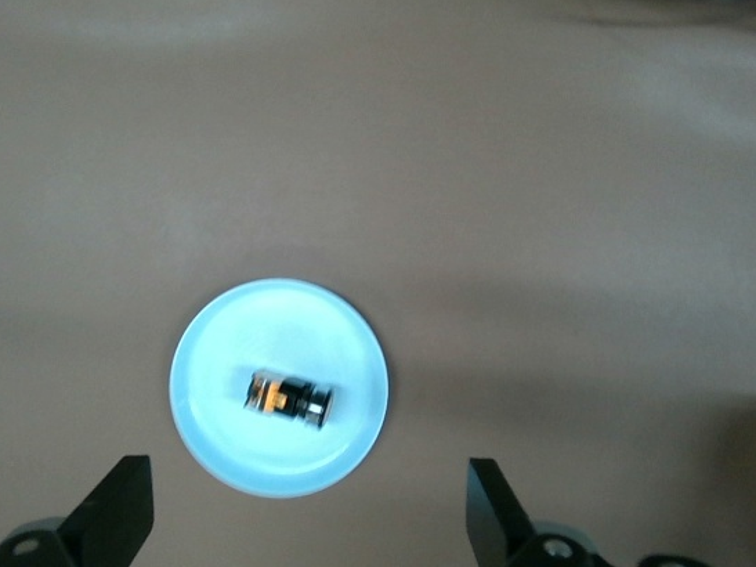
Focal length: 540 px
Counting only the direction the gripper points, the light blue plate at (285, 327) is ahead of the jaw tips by 12 inches.
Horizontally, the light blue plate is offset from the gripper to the left.
